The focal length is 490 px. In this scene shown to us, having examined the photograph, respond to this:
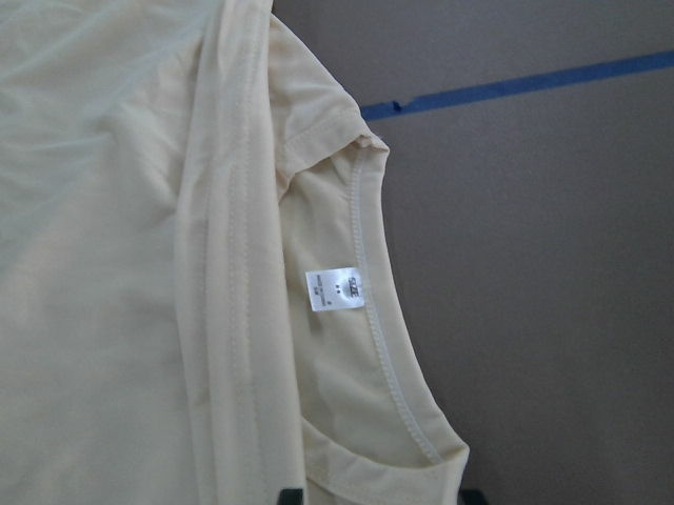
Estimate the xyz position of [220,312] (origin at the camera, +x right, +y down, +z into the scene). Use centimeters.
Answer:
(-5.0, 2.7, 20.9)

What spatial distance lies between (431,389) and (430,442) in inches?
0.94

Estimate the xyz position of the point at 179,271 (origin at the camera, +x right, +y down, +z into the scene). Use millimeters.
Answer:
(-74, 10, 228)

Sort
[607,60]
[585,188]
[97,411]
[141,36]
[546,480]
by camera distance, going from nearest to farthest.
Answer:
1. [546,480]
2. [97,411]
3. [585,188]
4. [607,60]
5. [141,36]

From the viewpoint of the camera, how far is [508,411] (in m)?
0.21

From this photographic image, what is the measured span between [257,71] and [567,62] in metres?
0.17

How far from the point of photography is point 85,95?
293 mm

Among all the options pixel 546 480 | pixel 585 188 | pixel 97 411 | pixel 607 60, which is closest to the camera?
pixel 546 480

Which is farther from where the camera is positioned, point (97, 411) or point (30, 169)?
point (30, 169)

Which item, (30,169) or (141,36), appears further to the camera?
(141,36)

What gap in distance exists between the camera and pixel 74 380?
0.757 feet

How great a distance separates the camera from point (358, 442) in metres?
0.21

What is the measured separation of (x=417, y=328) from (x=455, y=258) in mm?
41

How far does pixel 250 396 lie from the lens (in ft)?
0.64

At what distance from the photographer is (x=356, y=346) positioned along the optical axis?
22.2 cm

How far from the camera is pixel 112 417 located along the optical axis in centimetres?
22.6

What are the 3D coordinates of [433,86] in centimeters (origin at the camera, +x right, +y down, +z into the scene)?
(5.5, -9.4, 28.0)

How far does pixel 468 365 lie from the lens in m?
0.22

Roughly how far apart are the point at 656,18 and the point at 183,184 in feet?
0.92

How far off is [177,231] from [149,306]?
0.04 m

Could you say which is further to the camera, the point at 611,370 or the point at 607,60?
the point at 607,60

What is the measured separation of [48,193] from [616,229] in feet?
0.96

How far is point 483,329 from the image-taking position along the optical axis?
0.23 meters
